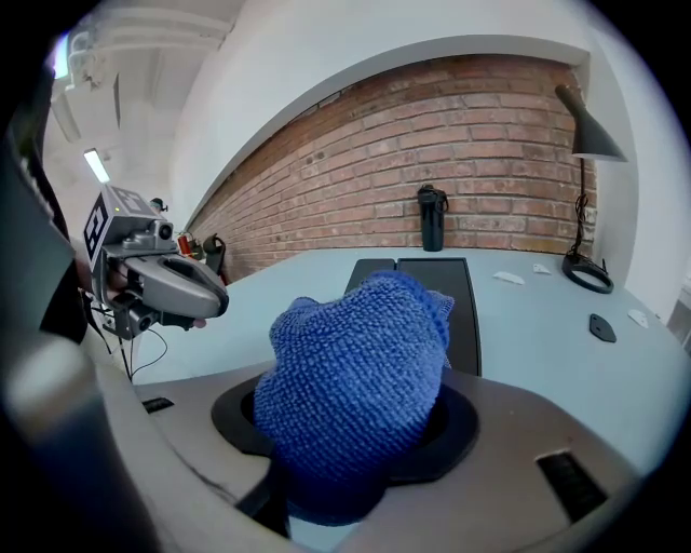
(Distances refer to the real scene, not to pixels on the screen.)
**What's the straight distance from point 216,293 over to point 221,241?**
62.0 inches

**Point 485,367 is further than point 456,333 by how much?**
0.8 inches

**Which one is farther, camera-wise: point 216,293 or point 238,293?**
point 238,293

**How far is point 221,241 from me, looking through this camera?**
50.4 inches

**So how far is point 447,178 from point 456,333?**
21.4 inches

